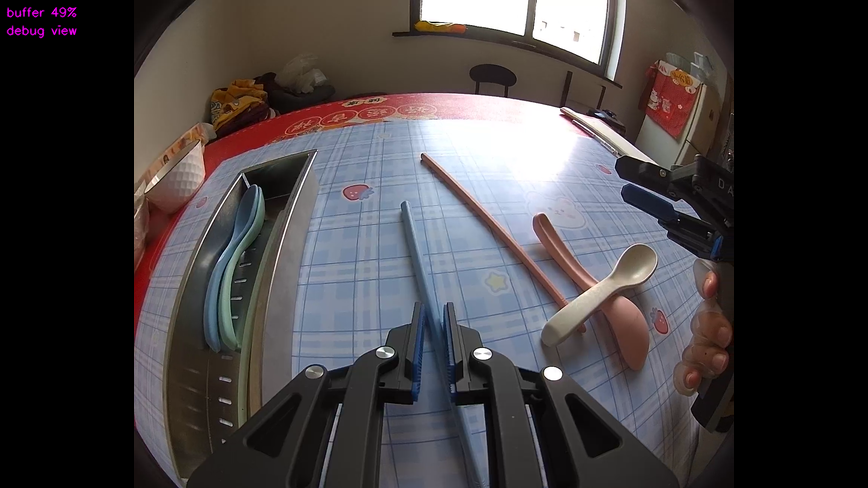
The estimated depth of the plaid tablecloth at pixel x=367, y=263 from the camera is 15.4 centimetres.
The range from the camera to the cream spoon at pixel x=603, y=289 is 12.0 centimetres.
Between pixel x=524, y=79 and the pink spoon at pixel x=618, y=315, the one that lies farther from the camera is pixel x=524, y=79.
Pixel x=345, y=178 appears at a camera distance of 21.8 centimetres.
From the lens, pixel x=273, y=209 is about 18.7 centimetres away.
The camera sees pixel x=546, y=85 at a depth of 99.5 centimetres.
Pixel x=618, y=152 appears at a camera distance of 33.1 centimetres.
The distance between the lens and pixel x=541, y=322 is 12.9 centimetres.
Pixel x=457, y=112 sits 36.2 centimetres from the camera.
